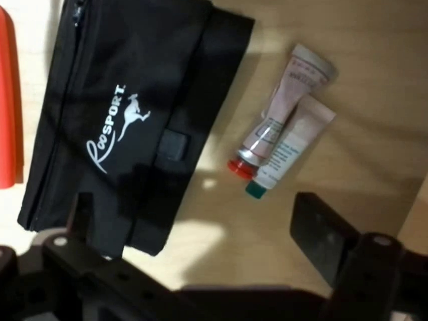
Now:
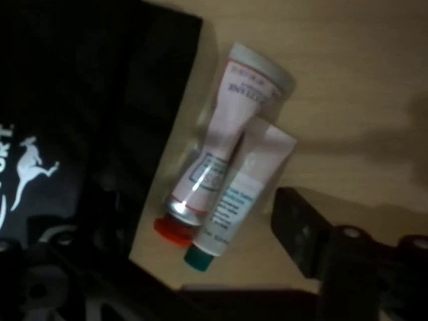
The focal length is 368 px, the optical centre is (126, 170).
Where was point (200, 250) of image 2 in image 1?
[257, 184]
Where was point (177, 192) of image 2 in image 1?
[246, 142]
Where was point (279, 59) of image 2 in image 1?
[328, 55]
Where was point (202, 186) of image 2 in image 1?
[264, 140]
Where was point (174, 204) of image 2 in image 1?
[243, 151]
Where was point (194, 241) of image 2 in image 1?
[254, 177]
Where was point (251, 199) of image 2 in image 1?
[297, 152]
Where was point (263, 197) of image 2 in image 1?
[307, 152]
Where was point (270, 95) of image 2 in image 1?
[318, 81]
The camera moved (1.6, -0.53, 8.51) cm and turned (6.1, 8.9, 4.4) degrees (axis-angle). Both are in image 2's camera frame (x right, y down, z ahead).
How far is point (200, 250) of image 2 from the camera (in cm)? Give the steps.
Same point in image 1: (257, 184)
Lens distortion: small
Corrected for the turn = (257, 184) rotated by (-6.1, -8.9, -4.4) degrees = (198, 215)
Disparity in y = 215 - 250 = -35 px
Pixels from centre = 215 - 170 = 45 px
Depth = (focal length · move down - pixels from centre · move ahead) / disparity = (368 · (-0.53) - 45 · 8.51) / (-35) = (-195.04 - 382.95) / (-35) = -577.99 / (-35) = 16.5 cm
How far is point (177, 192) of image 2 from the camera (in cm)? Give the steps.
Same point in image 1: (246, 142)
Lens distortion: small
Corrected for the turn = (246, 142) rotated by (-6.1, -8.9, -4.4) degrees = (184, 175)
Disparity in y = 175 - 192 = -17 px
Pixels from centre = 175 - 170 = 5 px
Depth = (focal length · move down - pixels from centre · move ahead) / disparity = (368 · (-0.53) - 5 · 8.51) / (-17) = (-195.04 - 42.55) / (-17) = -237.59 / (-17) = 14.0 cm
